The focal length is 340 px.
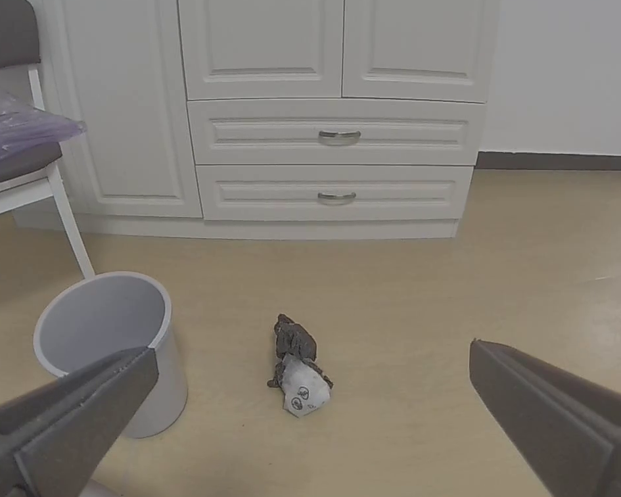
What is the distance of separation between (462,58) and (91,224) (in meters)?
1.24

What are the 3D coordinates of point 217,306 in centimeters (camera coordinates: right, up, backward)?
(-23.0, -14.9, -84.8)

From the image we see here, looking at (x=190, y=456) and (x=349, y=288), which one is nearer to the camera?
(x=190, y=456)

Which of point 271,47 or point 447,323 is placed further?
point 447,323

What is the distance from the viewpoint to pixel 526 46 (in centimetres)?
115.5

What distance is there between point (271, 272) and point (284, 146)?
1.143 feet

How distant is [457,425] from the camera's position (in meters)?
0.60

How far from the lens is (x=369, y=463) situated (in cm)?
55.5

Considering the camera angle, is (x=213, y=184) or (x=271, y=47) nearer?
(x=271, y=47)

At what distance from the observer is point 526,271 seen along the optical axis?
933mm

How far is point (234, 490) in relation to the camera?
51.3 centimetres

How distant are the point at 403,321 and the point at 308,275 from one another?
0.28m

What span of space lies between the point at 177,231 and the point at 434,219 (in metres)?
0.81

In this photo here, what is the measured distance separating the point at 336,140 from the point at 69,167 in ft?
2.71

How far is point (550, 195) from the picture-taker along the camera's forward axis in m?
1.31

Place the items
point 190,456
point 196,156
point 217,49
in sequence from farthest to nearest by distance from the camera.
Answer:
1. point 196,156
2. point 217,49
3. point 190,456

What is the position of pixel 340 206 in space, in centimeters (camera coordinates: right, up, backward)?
(8.9, 12.1, -98.3)

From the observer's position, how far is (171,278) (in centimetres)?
92.3

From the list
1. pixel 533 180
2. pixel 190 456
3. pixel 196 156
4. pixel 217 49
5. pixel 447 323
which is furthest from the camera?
pixel 533 180

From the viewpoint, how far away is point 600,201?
1258mm

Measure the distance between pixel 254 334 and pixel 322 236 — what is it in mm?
399

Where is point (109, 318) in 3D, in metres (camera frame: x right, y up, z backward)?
(-0.383, -0.147, -0.604)

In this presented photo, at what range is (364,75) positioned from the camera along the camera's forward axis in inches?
29.68
